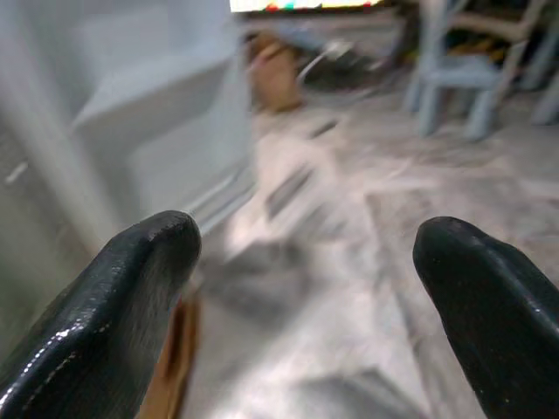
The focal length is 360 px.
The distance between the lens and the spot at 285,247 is forty-five inches.
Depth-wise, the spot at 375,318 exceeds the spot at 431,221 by thirty-four inches.
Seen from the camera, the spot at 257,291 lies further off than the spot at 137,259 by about thirty-eight inches.
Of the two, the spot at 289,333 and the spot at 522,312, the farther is the spot at 289,333.
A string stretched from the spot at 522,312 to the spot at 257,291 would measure thirty-nine inches.
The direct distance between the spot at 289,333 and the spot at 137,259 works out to thirty-six inches.
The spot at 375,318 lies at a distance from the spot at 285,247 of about fourteen inches.
